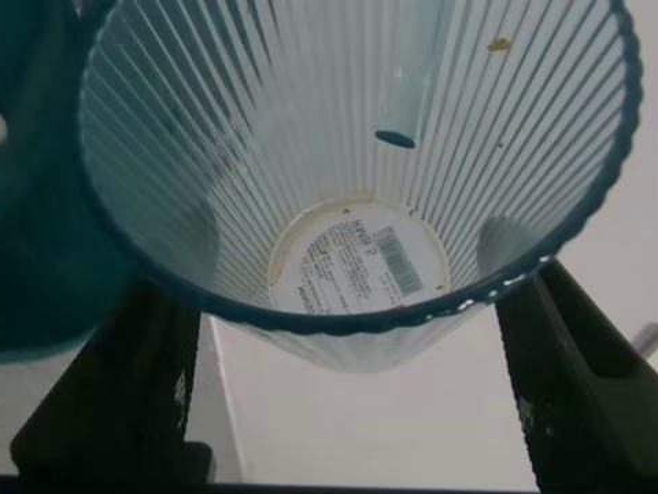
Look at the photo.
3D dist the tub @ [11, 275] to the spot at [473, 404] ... 0.421 metres
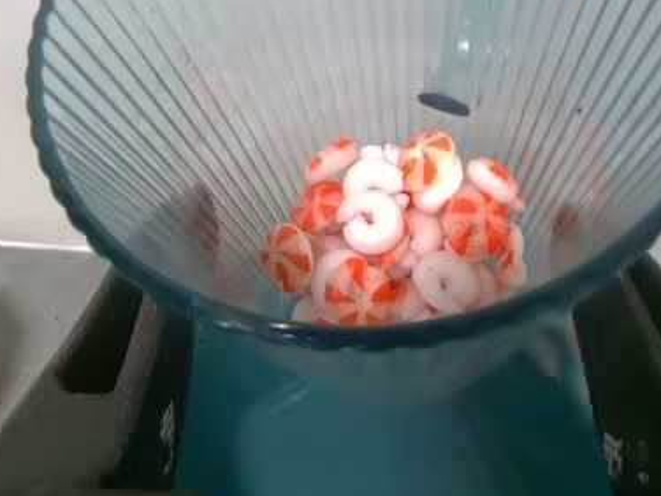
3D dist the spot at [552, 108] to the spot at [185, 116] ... 0.083 metres
